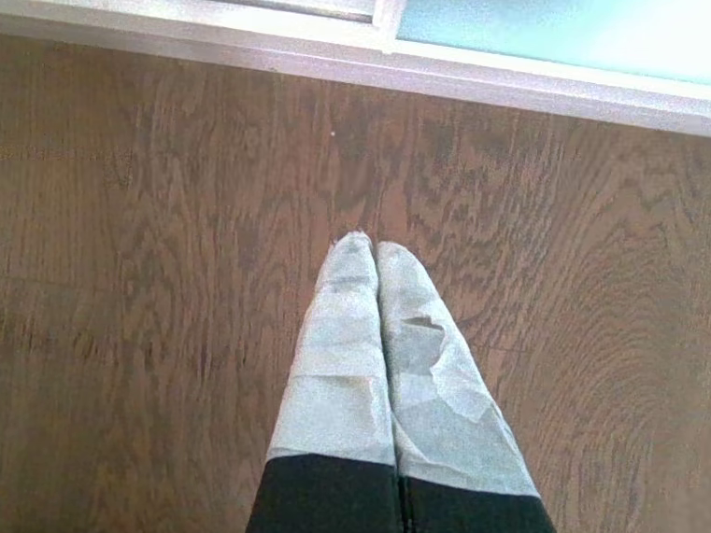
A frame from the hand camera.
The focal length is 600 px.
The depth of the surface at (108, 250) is 55.0 cm.
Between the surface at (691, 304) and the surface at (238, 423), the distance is 44.8 cm.
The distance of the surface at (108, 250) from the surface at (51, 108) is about 14.2 cm.
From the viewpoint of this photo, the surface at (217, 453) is 56.3 cm away.
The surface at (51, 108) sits 54.2 cm from the camera.
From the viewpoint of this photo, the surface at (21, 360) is 54.8 cm away.
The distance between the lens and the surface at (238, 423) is 56.3 cm.
